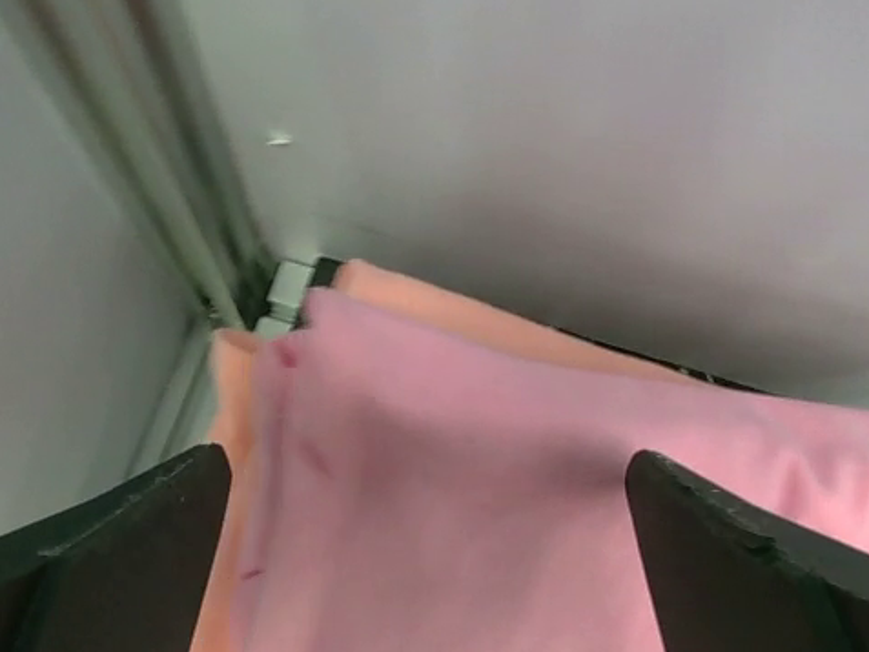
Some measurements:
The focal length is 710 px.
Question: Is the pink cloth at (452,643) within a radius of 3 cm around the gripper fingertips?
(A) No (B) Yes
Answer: A

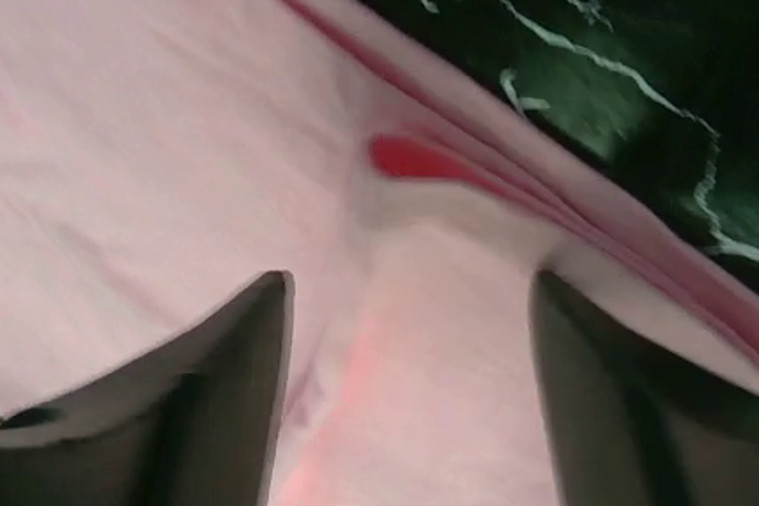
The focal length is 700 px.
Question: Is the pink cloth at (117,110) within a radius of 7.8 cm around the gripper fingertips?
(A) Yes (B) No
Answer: B

